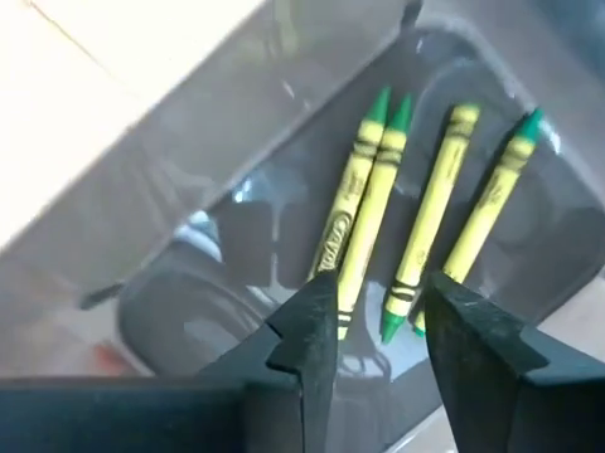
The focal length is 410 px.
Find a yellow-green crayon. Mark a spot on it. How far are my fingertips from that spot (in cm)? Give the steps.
Where the fingertips would meet: at (390, 293), depth ≈ 10.9 cm
Yellow-green crayon: at (463, 118), depth ≈ 15.0 cm
Forward = object depth − fingertip depth = 15.0 − 10.9 = 4.1 cm
Right of the fingertips ≈ 3.1 cm
Down from the fingertips ≈ -5.7 cm
Straight-line distance = √(forward² + right² + down²) = √(4.1² + 3.1² + (-5.7)²) = 7.7 cm
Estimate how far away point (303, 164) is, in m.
0.156
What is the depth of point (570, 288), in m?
0.162
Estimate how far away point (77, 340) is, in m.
0.162
